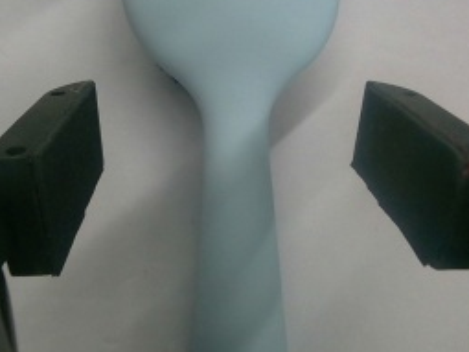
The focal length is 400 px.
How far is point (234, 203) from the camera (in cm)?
10.6
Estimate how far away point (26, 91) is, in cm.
14.4
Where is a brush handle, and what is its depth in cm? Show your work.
Location: (238, 321)
Opposite edges: (201, 229), (274, 229)
Apparent size = 274 - 201 = 73 px
True size ≈ 2.0 cm
Depth = focal length · true size / apparent size = 400 · 2.0 / 73 = 11.0 cm
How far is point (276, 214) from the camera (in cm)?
14.4
